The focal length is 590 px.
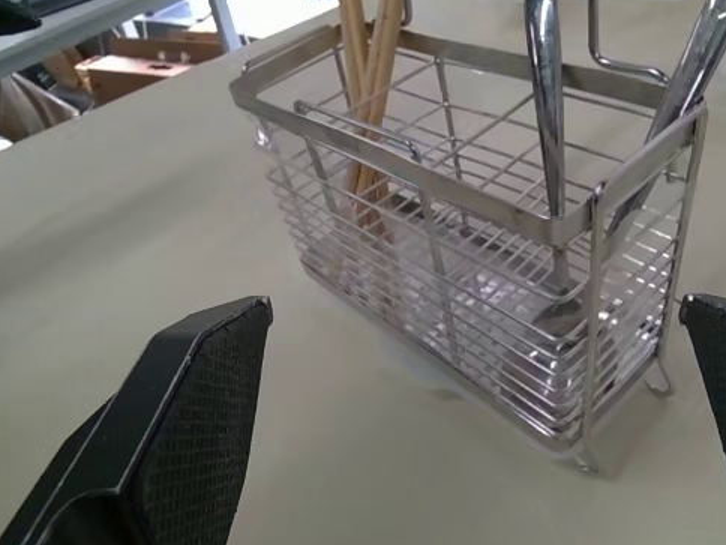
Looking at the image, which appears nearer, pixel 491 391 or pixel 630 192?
pixel 630 192

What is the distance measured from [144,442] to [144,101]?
27.54 inches

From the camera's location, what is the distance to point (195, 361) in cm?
7.2

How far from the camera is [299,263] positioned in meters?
0.40

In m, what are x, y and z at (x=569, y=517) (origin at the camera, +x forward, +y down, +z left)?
(0.232, 0.098, -0.083)

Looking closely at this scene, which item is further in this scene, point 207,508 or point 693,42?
point 693,42

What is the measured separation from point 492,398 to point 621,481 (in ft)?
0.21

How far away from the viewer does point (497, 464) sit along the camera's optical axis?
0.844ft

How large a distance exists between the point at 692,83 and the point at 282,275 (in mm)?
270

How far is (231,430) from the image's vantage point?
0.270ft

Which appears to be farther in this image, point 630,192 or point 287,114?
point 287,114

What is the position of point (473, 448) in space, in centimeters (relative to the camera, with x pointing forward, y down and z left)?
(26.6, 8.0, -5.0)

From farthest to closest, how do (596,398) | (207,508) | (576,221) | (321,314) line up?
1. (321,314)
2. (596,398)
3. (576,221)
4. (207,508)

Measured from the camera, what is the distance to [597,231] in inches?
6.94

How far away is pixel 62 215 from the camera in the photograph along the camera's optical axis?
53.1 centimetres

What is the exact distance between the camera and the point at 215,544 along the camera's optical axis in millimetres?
74

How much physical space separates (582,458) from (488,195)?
0.444 ft

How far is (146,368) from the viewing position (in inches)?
2.79

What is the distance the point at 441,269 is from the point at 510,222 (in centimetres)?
6.4

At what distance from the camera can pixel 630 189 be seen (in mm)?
180

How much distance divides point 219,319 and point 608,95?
0.583 feet

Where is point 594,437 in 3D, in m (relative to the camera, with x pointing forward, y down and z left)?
(0.254, 0.072, -0.101)

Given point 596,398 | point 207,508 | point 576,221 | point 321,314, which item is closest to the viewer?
point 207,508
